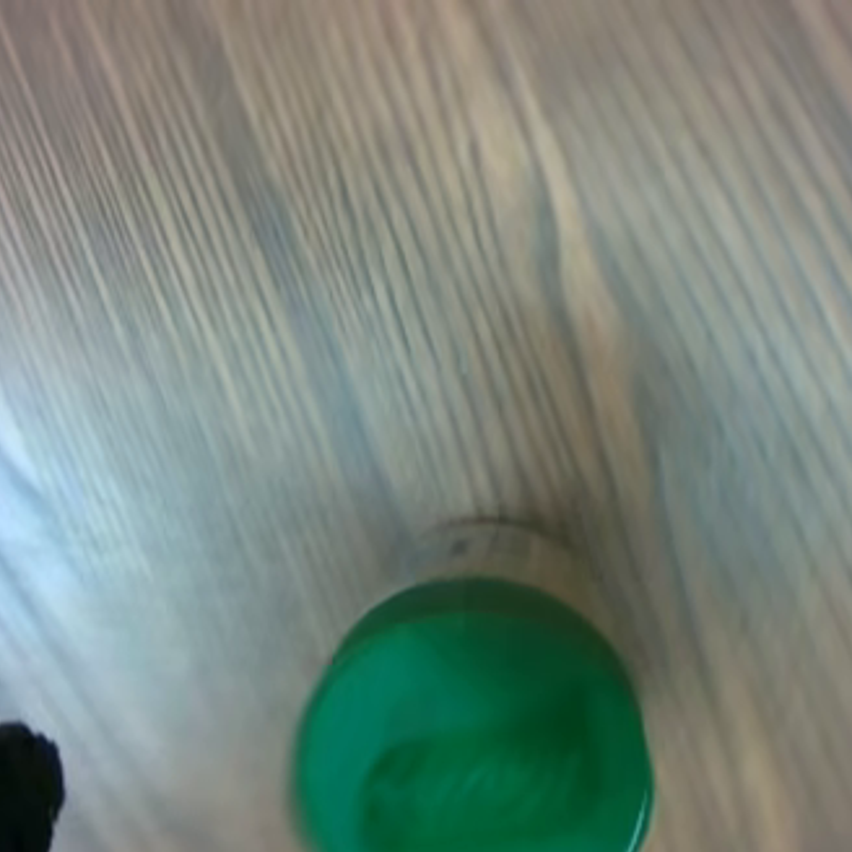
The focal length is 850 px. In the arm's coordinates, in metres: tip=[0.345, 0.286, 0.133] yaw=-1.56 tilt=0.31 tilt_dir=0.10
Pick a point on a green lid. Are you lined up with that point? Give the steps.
Green lid: pixel (474, 780)
Where the gripper would land: (499, 635)
Error right in the image ≈ -0.004 m
Error up in the image ≈ -0.025 m
Image right, in the arm's axes = (cos(yaw), sin(yaw)) = (cos(-1.56), sin(-1.56)) = (0.011, -1.000)
Image up, in the arm's axes = (-sin(yaw), cos(yaw)) = (1.000, 0.011)
Move = error right × image right + error up × image up = -0.004 × (0.011, -1.000) + (-0.025) × (1.000, 0.011) = (-0.025, 0.004) m
Target = tip + move = (0.345, 0.286) + (-0.025, 0.004) = (0.320, 0.290) m
Length of the move = √((-0.025)² + 0.004²) = 0.025 m
Lined up (within 0.02 m)? 0.025 ≥ 0.02, so no
